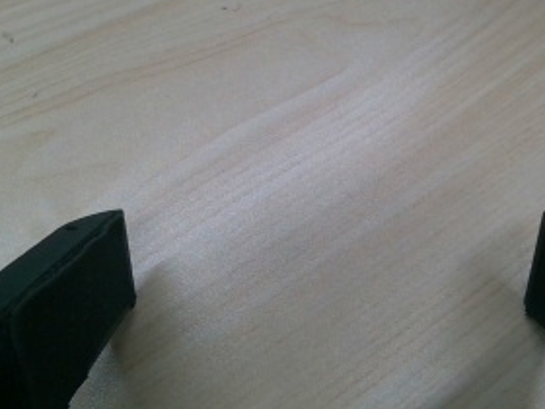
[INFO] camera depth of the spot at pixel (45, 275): 2.6 inches
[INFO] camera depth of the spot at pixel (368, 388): 3.5 inches
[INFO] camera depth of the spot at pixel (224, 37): 5.4 inches
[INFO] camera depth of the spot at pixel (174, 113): 4.9 inches
